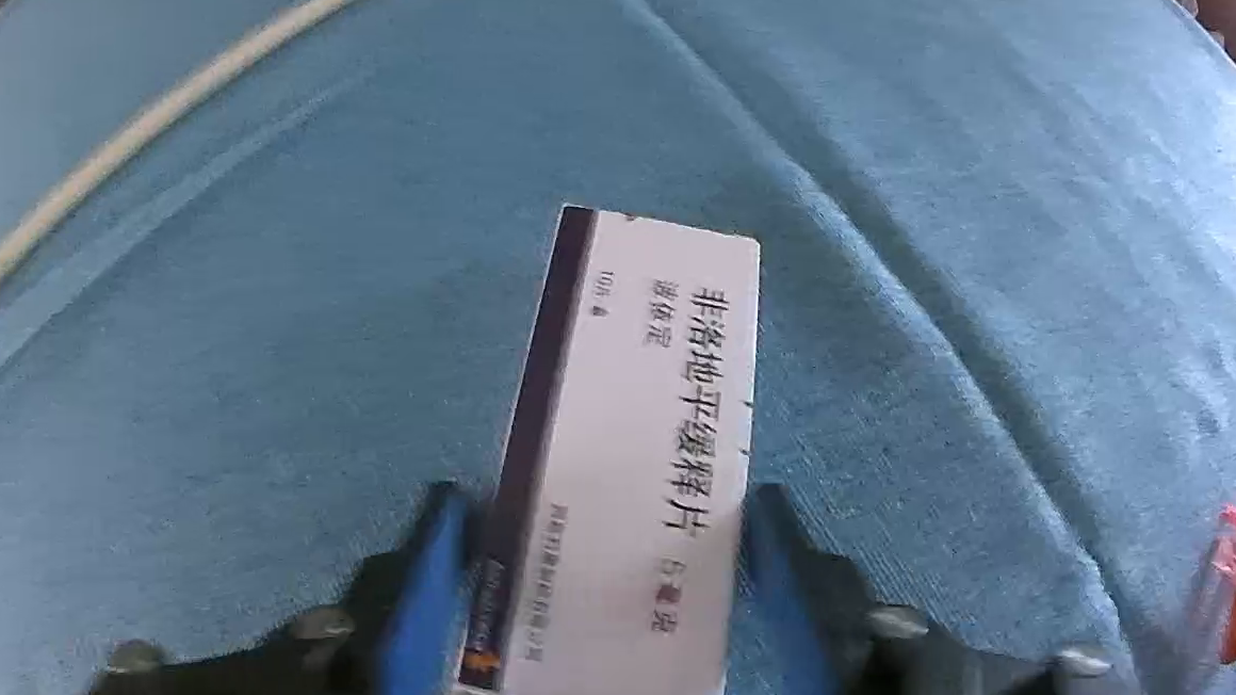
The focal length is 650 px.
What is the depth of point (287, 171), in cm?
16.8
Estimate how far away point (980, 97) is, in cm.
19.7
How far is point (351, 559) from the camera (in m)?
0.119
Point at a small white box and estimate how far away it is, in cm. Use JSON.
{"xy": [587, 692], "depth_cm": 9.4}
